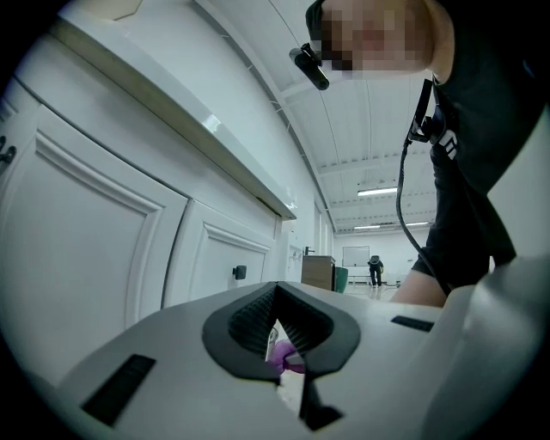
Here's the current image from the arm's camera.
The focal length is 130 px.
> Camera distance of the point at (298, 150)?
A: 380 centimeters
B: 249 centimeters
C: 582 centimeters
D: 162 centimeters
B: 249 centimeters
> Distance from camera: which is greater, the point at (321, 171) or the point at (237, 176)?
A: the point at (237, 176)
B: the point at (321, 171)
B: the point at (321, 171)
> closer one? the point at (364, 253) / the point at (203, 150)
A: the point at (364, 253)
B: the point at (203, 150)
B: the point at (203, 150)
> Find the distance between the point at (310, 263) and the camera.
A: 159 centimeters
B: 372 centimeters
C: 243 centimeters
A: 159 centimeters
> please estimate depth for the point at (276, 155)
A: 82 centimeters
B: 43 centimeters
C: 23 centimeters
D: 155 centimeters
D: 155 centimeters
